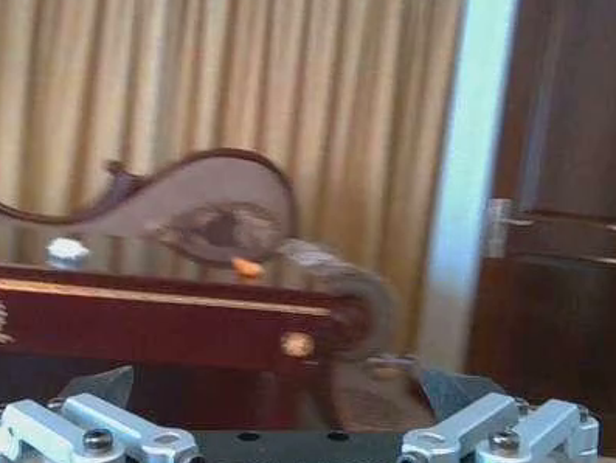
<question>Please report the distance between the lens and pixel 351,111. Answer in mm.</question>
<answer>3315 millimeters.</answer>
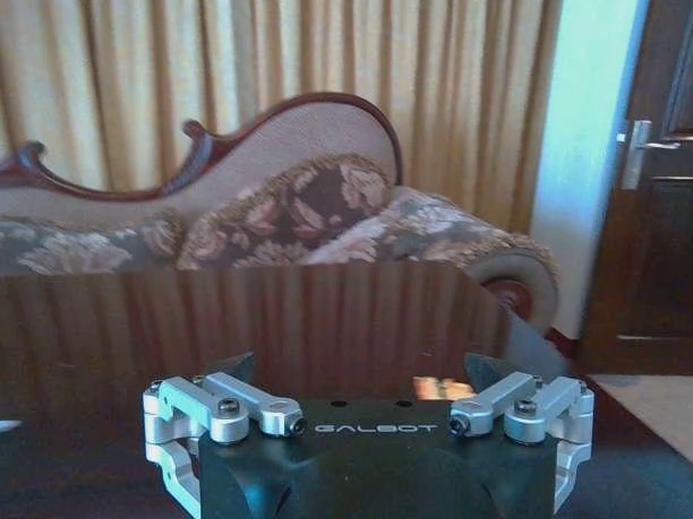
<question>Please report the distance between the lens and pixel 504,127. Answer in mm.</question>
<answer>2456 millimeters.</answer>
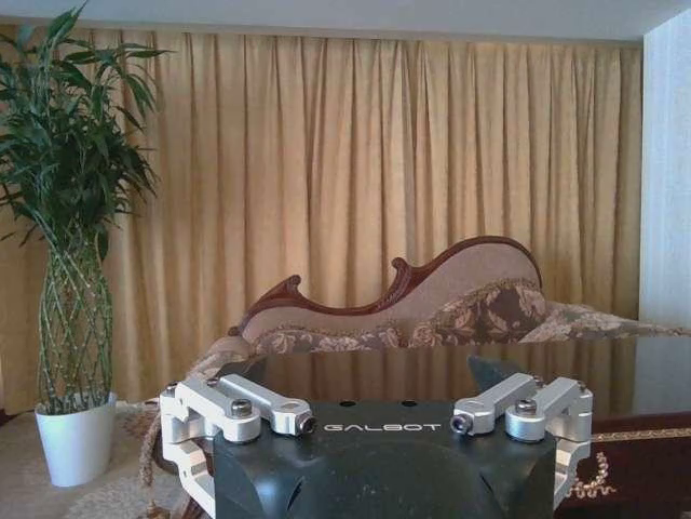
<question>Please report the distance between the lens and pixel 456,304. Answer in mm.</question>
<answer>2098 millimeters.</answer>
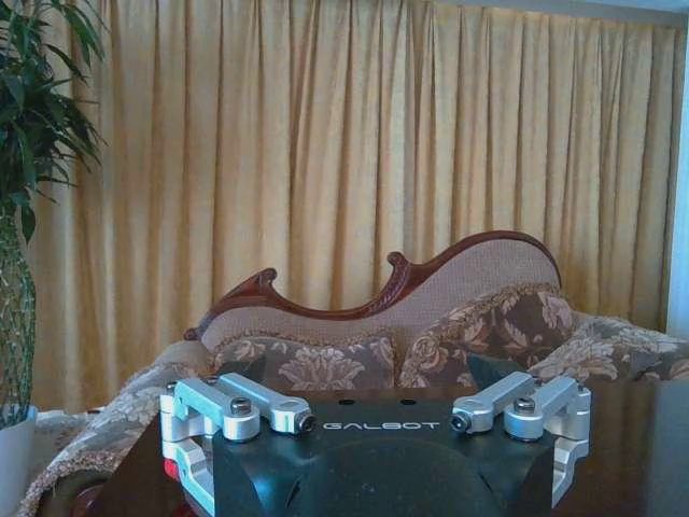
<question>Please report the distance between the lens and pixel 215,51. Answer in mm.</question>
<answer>2215 millimeters.</answer>
